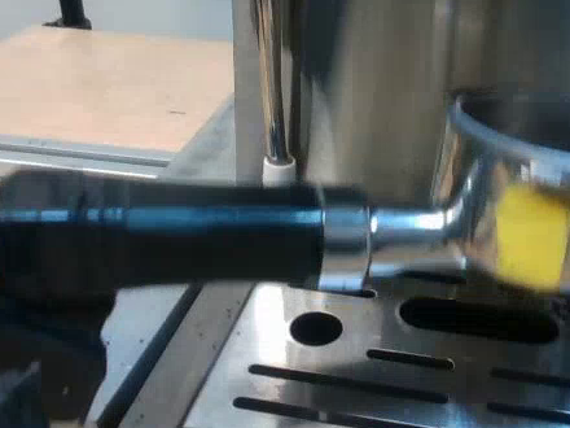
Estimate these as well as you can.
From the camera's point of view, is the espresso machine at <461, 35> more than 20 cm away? Yes.
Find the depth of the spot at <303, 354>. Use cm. Approx. 27.2 cm.
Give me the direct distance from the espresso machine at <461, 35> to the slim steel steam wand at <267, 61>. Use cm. Approx. 7.2 cm.
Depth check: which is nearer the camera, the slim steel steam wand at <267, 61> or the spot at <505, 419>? The spot at <505, 419>.
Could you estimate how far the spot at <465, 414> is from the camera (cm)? Approx. 24.4 cm.
